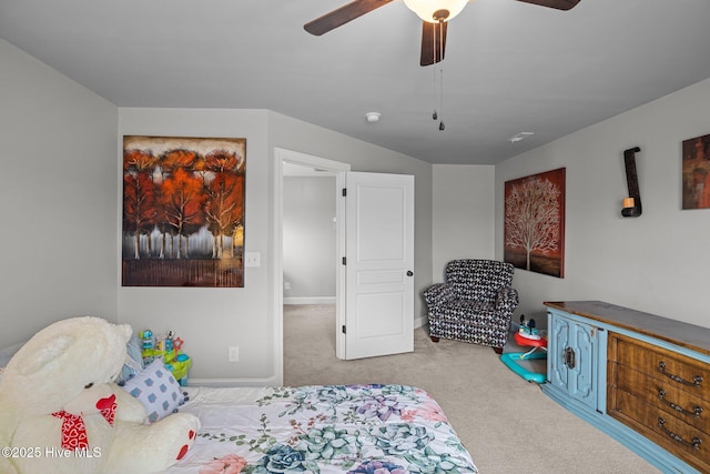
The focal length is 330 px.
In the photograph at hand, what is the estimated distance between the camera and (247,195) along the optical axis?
2.74 metres

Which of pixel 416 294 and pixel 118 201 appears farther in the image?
pixel 416 294

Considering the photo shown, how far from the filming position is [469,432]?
221 centimetres

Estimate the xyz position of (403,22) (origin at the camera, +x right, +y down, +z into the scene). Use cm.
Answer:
(24, -105, 160)

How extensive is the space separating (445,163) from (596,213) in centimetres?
221

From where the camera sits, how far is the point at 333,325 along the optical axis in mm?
4656

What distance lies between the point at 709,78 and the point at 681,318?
1616 mm

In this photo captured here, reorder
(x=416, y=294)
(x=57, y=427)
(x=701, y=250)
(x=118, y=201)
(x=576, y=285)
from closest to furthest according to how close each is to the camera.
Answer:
1. (x=57, y=427)
2. (x=701, y=250)
3. (x=118, y=201)
4. (x=576, y=285)
5. (x=416, y=294)

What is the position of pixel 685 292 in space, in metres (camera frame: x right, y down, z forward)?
(2.31, 0.39, 2.30)

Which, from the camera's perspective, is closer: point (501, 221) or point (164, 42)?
point (164, 42)

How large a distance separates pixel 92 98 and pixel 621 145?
4.22m

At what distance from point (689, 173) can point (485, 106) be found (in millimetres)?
1448

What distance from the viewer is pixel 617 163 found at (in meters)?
2.85

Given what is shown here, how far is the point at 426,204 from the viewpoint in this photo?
4.76m

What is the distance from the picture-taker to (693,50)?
181 centimetres

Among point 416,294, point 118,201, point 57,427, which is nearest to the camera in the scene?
point 57,427

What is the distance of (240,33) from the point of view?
5.56 ft

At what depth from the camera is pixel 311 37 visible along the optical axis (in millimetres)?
1726

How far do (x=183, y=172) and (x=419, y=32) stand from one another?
2062 millimetres

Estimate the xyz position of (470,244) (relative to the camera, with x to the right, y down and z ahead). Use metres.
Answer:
(1.74, 0.12, 4.92)

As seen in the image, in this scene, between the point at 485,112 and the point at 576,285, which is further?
the point at 576,285

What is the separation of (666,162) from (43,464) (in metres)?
3.72

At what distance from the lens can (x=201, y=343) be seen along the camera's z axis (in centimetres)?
273
